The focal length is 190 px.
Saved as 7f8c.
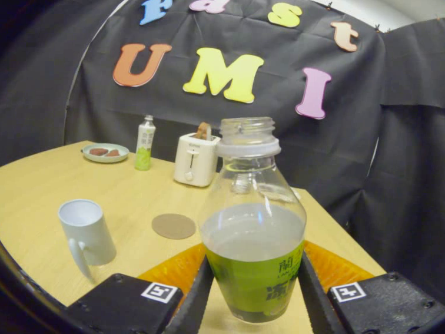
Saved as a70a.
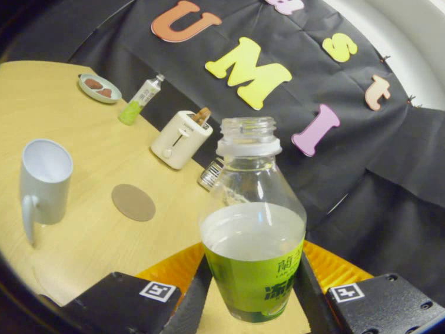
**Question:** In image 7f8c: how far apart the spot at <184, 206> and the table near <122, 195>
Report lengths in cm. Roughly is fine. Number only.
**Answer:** 17

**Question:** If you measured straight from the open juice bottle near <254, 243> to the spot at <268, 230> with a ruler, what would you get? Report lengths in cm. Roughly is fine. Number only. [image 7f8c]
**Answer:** 1

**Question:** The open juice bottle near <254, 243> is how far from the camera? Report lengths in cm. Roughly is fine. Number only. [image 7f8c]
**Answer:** 8

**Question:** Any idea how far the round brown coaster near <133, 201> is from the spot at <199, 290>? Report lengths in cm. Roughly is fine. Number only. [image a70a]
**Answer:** 33

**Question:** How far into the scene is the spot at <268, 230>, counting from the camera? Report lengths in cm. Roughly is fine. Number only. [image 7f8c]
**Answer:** 8

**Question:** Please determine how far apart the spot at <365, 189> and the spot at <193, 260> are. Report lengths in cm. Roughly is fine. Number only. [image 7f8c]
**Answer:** 104

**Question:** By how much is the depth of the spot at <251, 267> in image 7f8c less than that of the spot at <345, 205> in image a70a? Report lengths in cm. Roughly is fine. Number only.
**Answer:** 76

